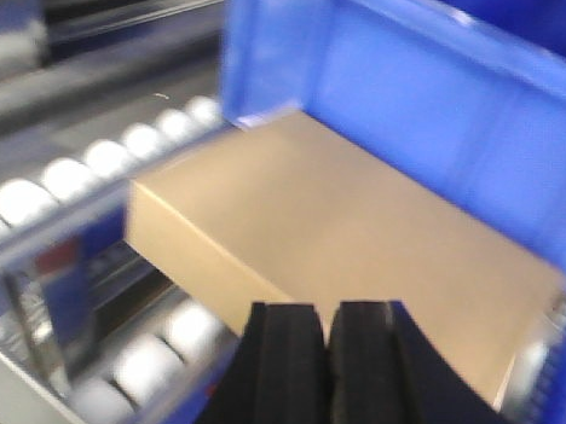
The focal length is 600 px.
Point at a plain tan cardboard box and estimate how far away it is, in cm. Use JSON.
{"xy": [278, 212], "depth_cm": 34.9}
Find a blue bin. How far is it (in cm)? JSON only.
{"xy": [533, 141], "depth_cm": 34.7}
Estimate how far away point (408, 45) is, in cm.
36.3
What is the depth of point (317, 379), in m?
0.10
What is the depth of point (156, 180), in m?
0.35
